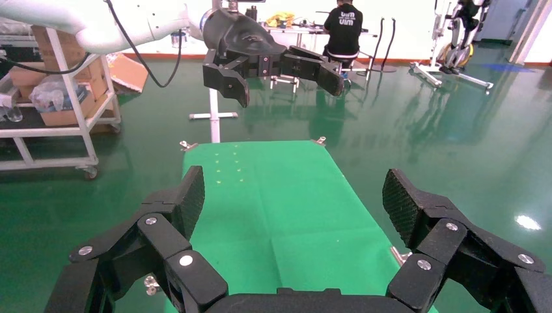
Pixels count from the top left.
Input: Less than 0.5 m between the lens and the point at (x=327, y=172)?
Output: No.
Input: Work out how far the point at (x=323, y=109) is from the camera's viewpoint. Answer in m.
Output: 3.50 m.
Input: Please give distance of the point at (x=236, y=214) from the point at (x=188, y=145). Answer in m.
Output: 0.50 m.
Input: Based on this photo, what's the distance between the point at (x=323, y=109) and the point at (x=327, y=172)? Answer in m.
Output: 2.54 m.
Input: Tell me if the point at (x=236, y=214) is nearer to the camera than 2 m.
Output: Yes.
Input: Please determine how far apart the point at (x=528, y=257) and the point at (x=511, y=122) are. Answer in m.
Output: 4.10 m.
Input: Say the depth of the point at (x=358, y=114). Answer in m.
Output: 3.40 m.
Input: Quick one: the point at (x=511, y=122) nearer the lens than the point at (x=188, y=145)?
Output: No.
